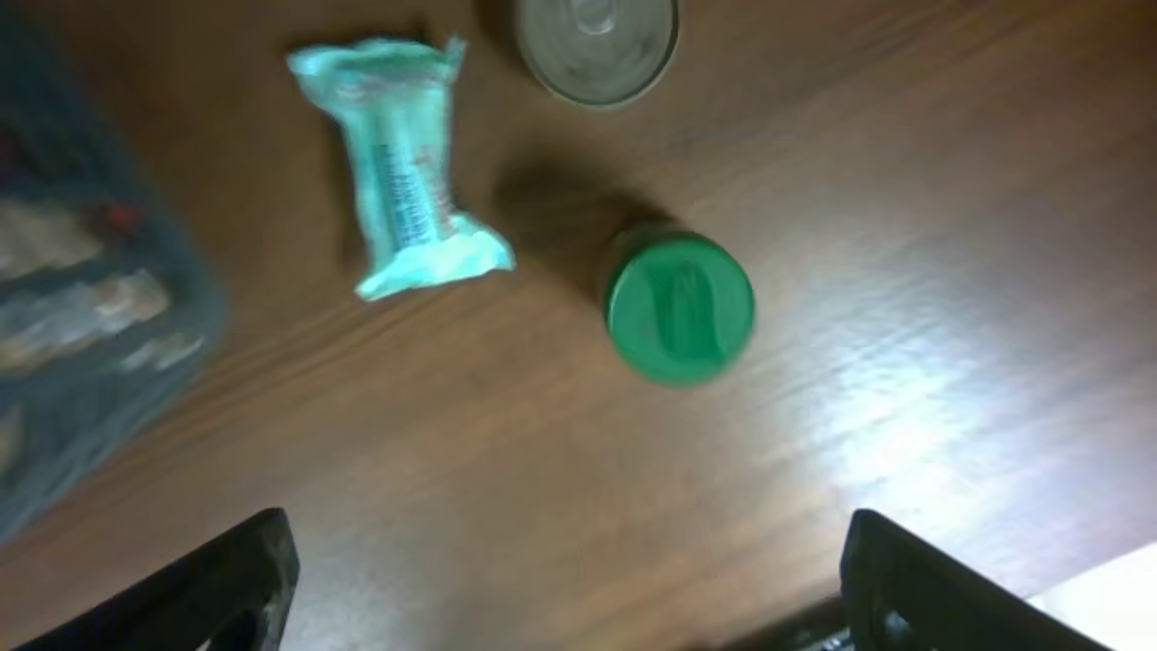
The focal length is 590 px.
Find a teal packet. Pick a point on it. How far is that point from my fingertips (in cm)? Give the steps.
Where the fingertips would meet: at (572, 539), depth ≈ 9.5 cm
Teal packet: at (380, 82), depth ≈ 27.2 cm
Forward = object depth - fingertip depth = 27.2 - 9.5 = 17.7 cm
Right of the fingertips ≈ -8.9 cm
Down from the fingertips ≈ -14.7 cm
Total distance = sqrt(forward^2 + right^2 + down^2) = sqrt(17.7^2 + (-8.9)^2 + (-14.7)^2) = 24.7 cm
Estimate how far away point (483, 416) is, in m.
0.362
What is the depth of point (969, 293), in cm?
34.4
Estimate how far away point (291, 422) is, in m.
0.362
